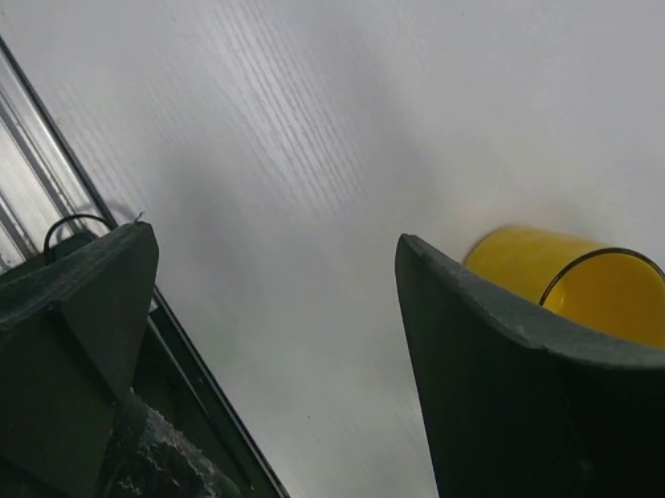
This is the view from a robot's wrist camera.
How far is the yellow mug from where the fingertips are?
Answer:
10.3in
